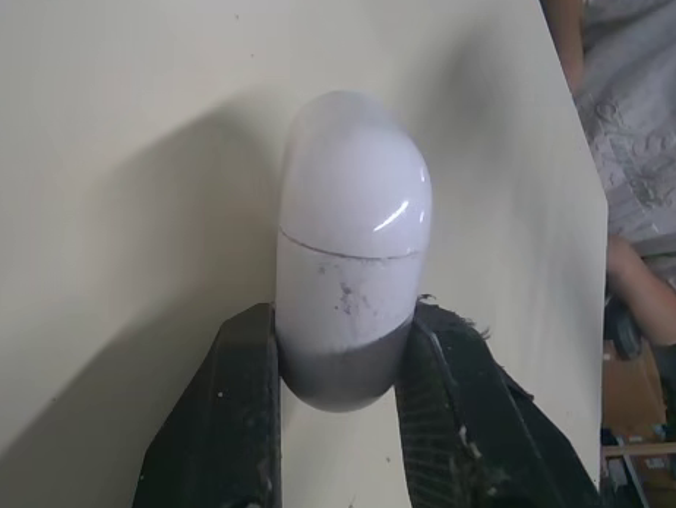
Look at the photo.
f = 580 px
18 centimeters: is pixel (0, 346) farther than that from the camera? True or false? False
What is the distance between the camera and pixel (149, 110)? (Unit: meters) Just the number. 0.098
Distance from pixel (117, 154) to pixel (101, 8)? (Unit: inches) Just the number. 1.0
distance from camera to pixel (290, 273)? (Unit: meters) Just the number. 0.076
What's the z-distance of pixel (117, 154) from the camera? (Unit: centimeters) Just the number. 9.0
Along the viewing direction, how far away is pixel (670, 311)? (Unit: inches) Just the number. 37.0
